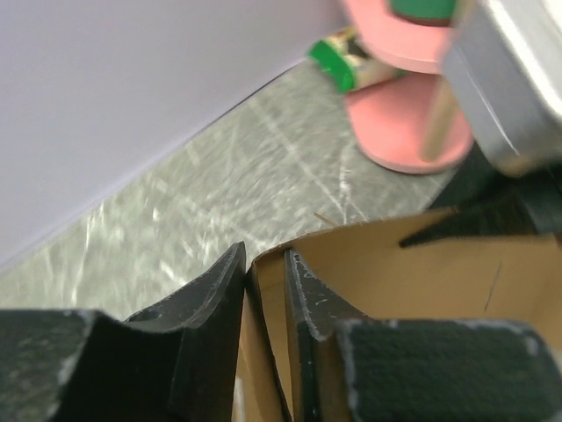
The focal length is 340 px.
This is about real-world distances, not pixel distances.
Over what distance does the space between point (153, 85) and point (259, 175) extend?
21.3cm

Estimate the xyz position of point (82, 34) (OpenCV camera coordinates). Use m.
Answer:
(-0.244, -0.220, 0.419)

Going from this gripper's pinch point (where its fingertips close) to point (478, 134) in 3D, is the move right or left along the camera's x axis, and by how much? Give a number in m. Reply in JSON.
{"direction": "right", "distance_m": 0.058}

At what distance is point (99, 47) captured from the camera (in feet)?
1.45

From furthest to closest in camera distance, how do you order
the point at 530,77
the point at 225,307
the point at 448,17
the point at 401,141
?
the point at 401,141 > the point at 448,17 > the point at 225,307 > the point at 530,77

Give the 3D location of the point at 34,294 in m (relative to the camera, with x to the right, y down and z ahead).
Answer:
(-0.350, 0.115, 0.486)

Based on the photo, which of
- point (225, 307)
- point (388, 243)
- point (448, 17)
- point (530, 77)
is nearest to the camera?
point (530, 77)

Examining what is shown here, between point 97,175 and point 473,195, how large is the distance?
0.55 meters

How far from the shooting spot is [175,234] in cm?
51.2

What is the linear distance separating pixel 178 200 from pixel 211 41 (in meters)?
0.26

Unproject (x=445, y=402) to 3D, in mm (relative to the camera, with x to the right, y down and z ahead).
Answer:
(14, 16, 29)

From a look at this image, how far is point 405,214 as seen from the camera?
18.98 inches

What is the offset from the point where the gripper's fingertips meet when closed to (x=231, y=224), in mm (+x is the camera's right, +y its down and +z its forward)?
(-66, -1, 359)

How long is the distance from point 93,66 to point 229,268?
0.46 m

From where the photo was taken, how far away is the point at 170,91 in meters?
0.55

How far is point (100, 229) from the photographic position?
53.4 centimetres

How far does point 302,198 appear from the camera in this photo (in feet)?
1.70

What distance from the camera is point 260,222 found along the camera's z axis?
0.50m

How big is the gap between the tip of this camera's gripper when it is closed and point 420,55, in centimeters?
32.4

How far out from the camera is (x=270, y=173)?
1.812 ft

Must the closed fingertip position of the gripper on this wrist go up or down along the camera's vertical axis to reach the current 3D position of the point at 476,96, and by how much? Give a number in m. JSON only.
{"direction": "up", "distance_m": 0.047}

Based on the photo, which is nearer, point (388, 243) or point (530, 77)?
point (530, 77)

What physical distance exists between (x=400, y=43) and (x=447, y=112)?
0.10 m

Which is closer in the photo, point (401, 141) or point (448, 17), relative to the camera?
point (448, 17)

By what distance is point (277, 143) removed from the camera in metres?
0.59

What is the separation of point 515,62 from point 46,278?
592 mm

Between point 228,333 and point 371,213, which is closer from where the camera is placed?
point 228,333
